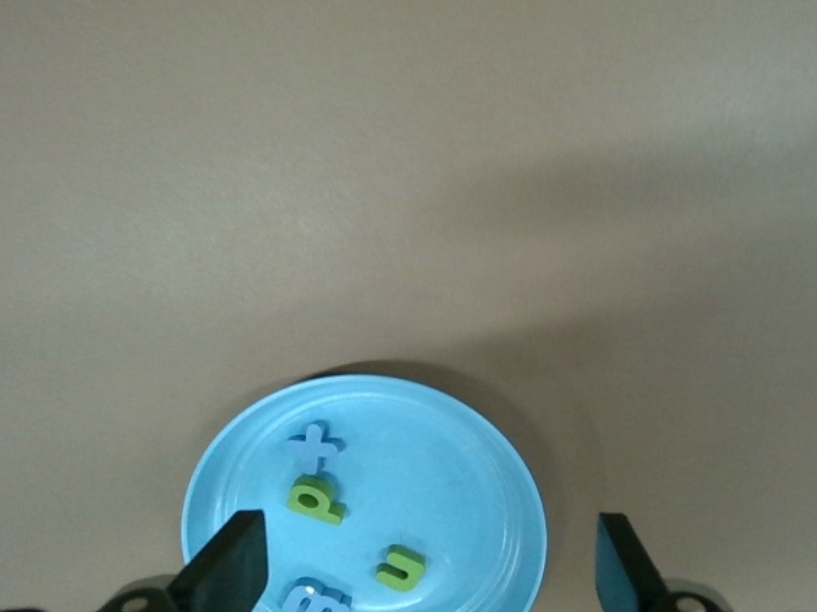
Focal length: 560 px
Prompt: Exercise: find the lateral displacement from the fingertips to the green u-shaped letter at (400, 566). [millimetres]
Response: left: 28

Prompt: Exercise: find the lateral displacement from the fingertips to the blue plus at (315, 445). [millimetres]
Response: left: 73

Prompt: Exercise: find the lateral displacement from the fingertips to the blue letter at (318, 605). [millimetres]
Response: left: 77

Prompt: In the wrist image, what vertical offset does the blue letter at (318, 605) have from the end effector's pointing axis? [millimetres]
Response: down: 112

